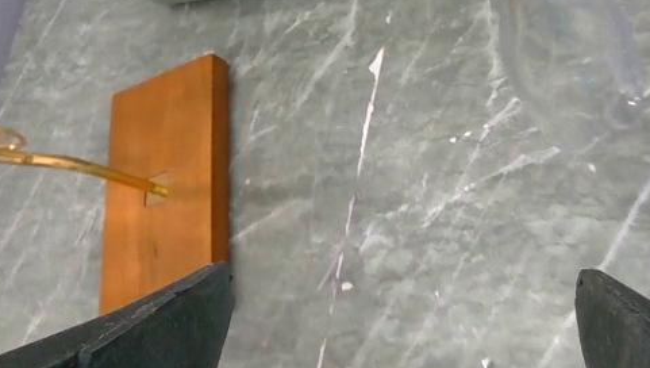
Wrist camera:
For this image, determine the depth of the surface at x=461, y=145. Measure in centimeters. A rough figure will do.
about 38 cm
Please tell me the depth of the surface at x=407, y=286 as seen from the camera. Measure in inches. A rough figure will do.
about 15 in
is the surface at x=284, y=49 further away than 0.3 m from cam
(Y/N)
Y
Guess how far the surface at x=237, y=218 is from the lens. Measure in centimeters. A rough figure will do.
about 47 cm
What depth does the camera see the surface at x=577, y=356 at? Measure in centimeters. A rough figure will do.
about 30 cm
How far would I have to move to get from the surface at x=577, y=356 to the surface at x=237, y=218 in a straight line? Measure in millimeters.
about 275 mm
